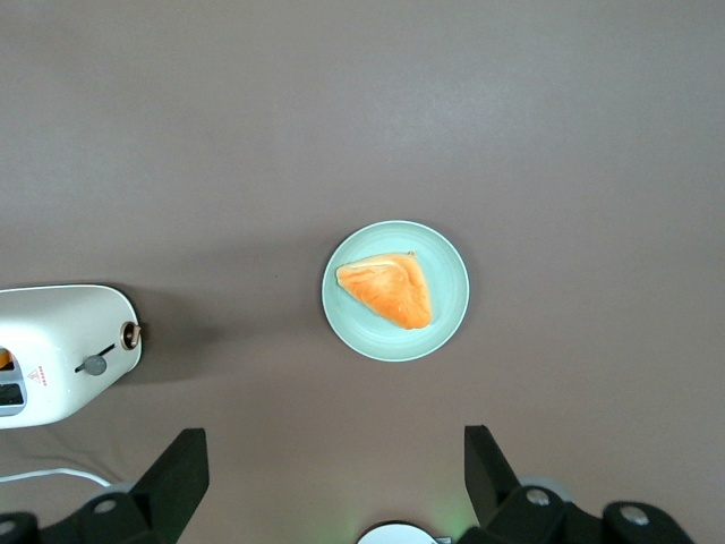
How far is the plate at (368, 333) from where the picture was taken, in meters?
0.616 meters
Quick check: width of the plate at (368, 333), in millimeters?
199 millimeters
